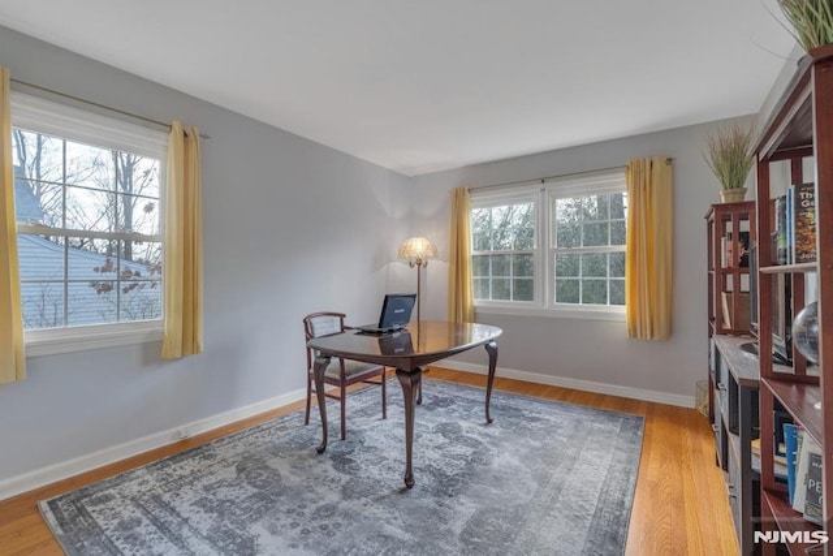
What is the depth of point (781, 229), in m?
1.15
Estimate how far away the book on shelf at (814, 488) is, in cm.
101.6
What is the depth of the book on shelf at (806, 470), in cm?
104.6
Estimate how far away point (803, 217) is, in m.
1.03
